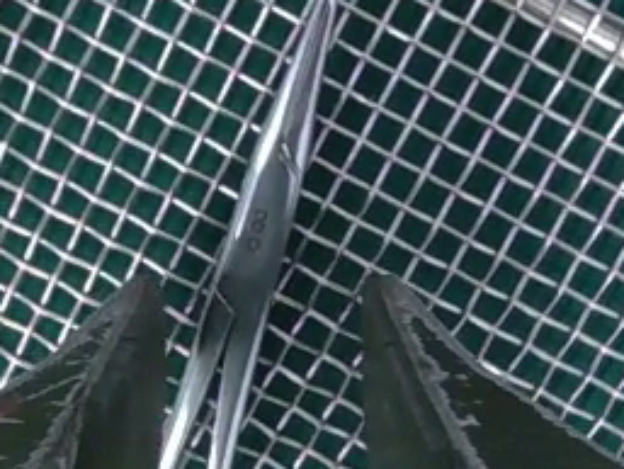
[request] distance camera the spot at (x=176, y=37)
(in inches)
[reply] Roughly 5.8in from the viewpoint.
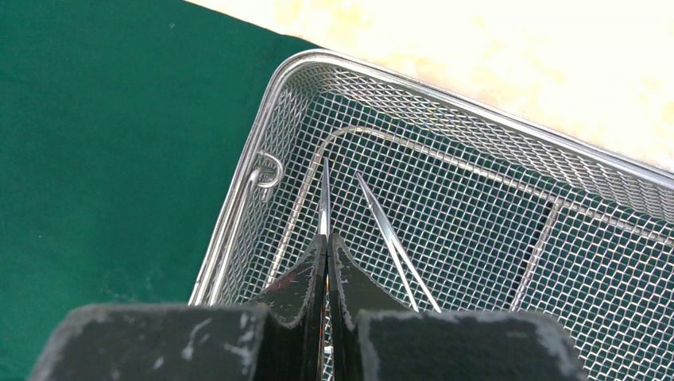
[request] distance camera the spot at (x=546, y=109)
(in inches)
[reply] Roughly 8.7in from the viewpoint.
